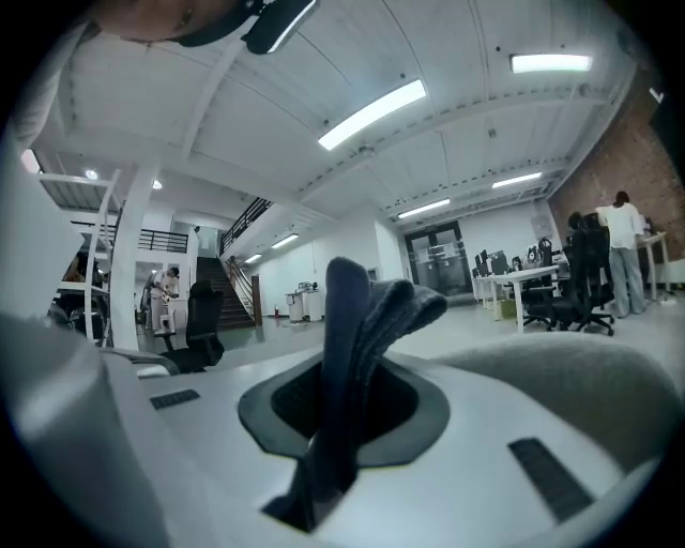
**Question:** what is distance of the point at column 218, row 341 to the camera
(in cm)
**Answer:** 114.5 cm

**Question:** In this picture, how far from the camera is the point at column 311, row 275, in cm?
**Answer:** 444.8 cm

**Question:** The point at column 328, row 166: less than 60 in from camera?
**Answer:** no

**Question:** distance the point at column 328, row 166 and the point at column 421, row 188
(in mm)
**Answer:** 2193 mm

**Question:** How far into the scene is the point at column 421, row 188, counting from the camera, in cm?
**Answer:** 327.2 cm

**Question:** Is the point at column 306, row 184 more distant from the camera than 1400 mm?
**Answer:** yes

